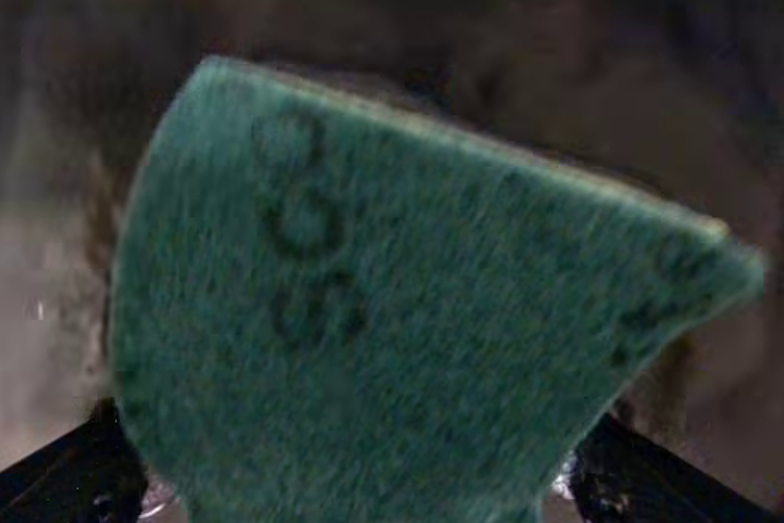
Q1. How much space is there between your fingertips and the green sponge at (400, 330)? (Unit: millimeters) Roughly is fine. Number only.
A1. 42

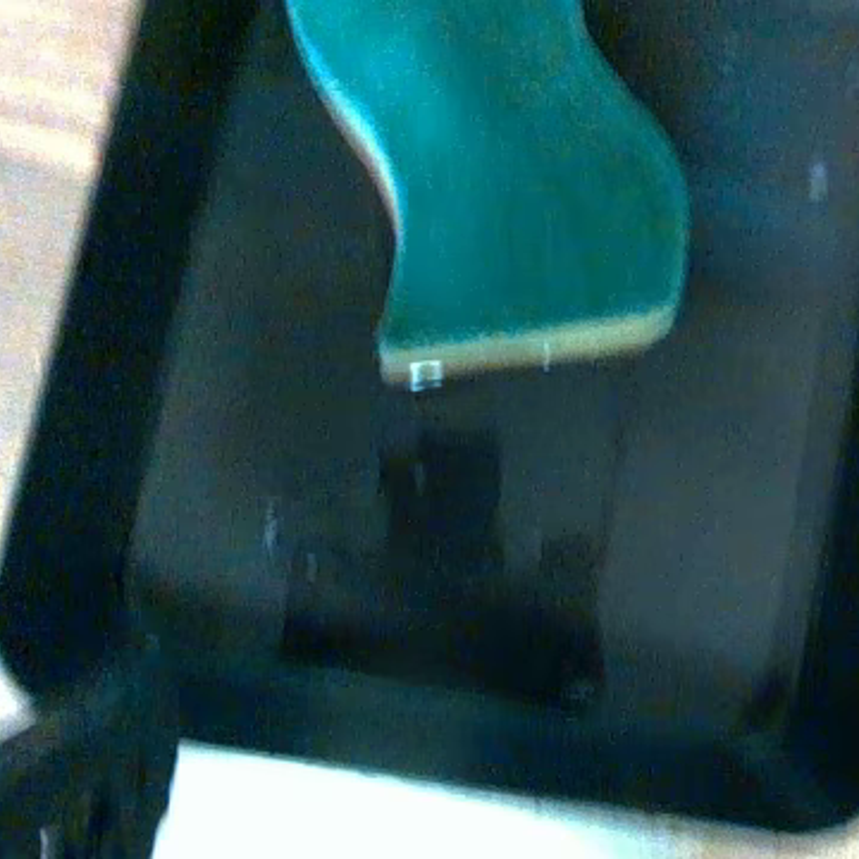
Q2. How much space is there between your fingertips and the green sponge at (502, 194)? (Unit: millimeters) Roughly is fine. Number only.
A2. 111

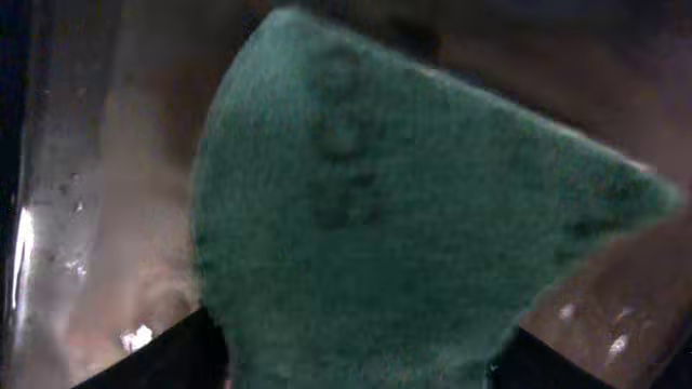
Q3. How much space is there between your fingertips and the sponge at (377, 216)? (Unit: millimeters) Roughly is fine. Number only.
A3. 35

